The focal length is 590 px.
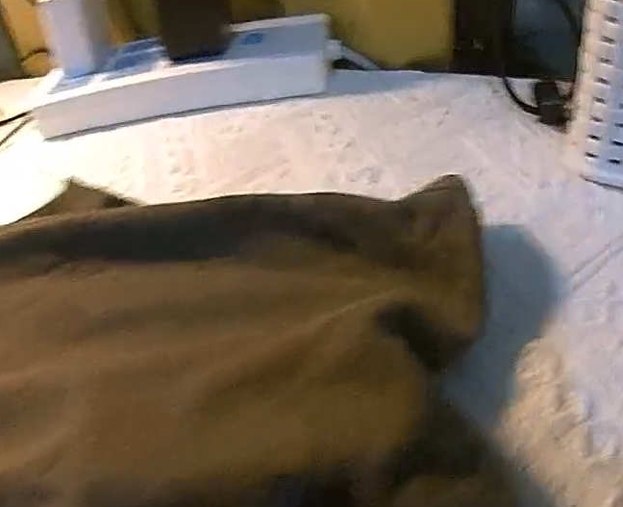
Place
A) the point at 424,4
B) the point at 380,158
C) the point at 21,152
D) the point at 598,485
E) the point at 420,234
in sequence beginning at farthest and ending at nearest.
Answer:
the point at 21,152
the point at 424,4
the point at 380,158
the point at 420,234
the point at 598,485

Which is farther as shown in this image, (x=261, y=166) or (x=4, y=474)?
(x=261, y=166)

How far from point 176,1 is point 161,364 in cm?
21.2

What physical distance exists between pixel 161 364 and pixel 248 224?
0.202ft

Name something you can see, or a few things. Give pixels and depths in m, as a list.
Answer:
- power strip (192, 79): 0.325 m

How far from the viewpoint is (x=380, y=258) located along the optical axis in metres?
0.206

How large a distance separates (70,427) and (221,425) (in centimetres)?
5.6

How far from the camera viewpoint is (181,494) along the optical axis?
15.1 cm

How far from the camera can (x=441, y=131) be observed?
0.286 metres

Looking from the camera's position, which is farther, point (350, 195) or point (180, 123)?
point (180, 123)

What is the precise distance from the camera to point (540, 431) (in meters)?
0.156

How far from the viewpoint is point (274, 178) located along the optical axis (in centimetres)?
27.3

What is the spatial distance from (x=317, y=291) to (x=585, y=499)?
4.20 inches

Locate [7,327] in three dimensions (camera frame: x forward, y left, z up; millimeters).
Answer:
(220, 127, -25)

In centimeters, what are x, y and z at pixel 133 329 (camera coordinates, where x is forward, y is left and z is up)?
(20.6, 6.5, -2.5)

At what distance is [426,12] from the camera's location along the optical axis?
31.5 centimetres

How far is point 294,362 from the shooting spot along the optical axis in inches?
6.84

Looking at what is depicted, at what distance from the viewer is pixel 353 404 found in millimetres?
157
